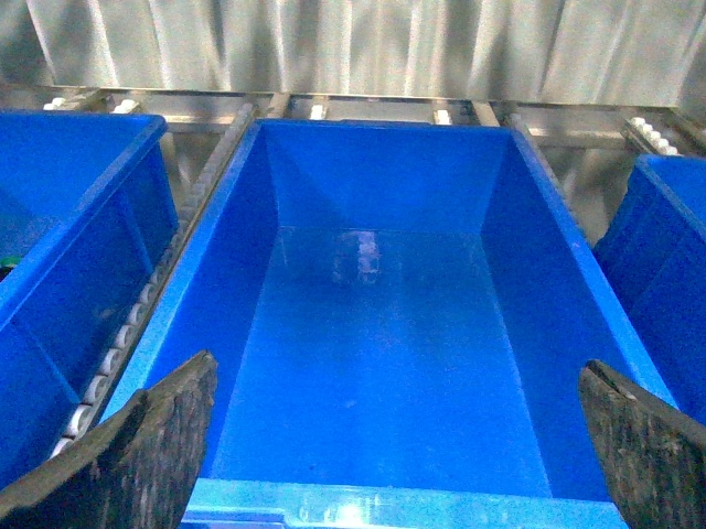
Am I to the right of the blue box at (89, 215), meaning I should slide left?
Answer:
Yes
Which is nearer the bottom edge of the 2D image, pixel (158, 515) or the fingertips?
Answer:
Pixel (158, 515)
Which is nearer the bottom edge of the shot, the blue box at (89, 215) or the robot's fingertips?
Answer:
The robot's fingertips
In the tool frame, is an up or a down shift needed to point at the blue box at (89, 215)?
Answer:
Down
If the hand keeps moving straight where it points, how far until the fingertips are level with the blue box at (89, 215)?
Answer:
316 millimetres
